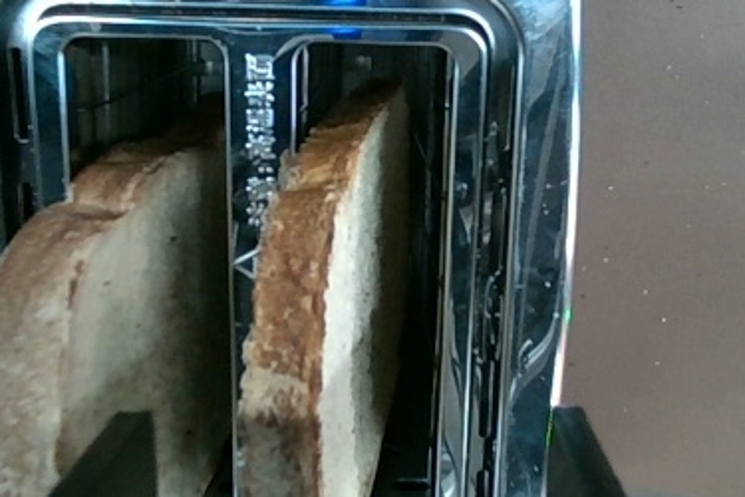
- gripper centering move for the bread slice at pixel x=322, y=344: 0 cm to the left, 3 cm up
